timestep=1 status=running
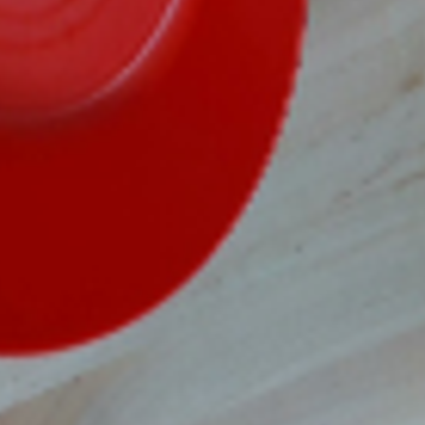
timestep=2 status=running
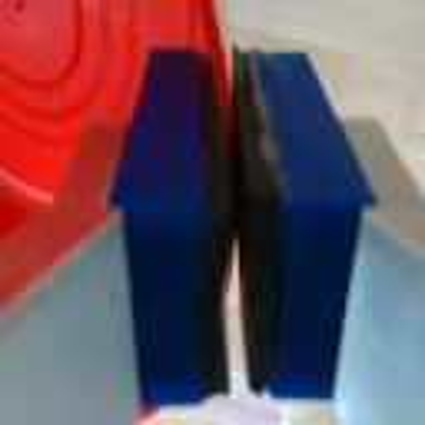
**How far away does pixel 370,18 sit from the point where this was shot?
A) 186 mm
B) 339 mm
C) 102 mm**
B)

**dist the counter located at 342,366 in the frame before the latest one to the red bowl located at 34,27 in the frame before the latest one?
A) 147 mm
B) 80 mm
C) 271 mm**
A)

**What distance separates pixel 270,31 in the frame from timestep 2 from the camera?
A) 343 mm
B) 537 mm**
A)

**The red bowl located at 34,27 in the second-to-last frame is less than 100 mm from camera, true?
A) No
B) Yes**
A)

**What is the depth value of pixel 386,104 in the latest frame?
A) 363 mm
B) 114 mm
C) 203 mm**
A)

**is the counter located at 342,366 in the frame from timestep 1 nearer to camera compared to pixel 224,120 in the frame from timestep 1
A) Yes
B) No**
B)

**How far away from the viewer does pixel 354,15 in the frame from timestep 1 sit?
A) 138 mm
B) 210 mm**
B)

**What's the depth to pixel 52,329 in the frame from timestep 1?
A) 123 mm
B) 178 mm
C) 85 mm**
B)

